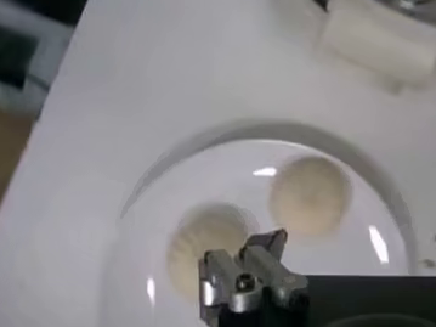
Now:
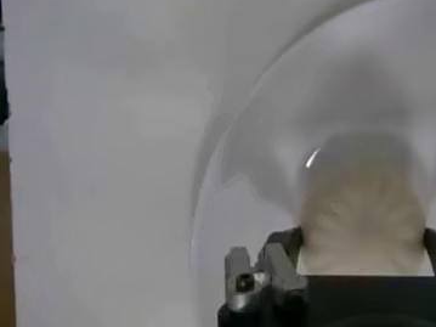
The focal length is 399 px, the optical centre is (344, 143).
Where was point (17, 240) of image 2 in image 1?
[12, 221]
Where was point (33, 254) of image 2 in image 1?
[19, 233]
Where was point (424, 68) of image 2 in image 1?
[295, 186]
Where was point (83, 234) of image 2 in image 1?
[56, 228]
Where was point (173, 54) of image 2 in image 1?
[151, 134]
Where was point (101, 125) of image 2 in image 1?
[92, 165]
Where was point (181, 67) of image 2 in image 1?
[154, 144]
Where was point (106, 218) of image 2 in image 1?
[74, 222]
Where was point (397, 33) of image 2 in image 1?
[283, 163]
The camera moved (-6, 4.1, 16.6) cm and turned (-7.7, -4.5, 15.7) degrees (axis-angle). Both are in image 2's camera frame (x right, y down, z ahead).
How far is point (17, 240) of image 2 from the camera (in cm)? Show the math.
In image 1: (12, 221)
Lens distortion: small
Corrected for the turn = (12, 221) rotated by (7.7, 4.5, -15.7) degrees = (93, 239)
Shift in x = 93 - 17 = 76 px
Pixels from centre = 93 - 344 = -251 px
Depth = (focal length * move right - pixels from centre * move ahead) / shift = (399 * (-6) - (-251) * 16.6) / 76 = (-2394 - (-4166.6)) / 76 = 1772.6 / 76 = 23.3 cm
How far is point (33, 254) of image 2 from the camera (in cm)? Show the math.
In image 1: (19, 233)
Lens distortion: too large to triangulate
Estimated depth: about 24.3 cm
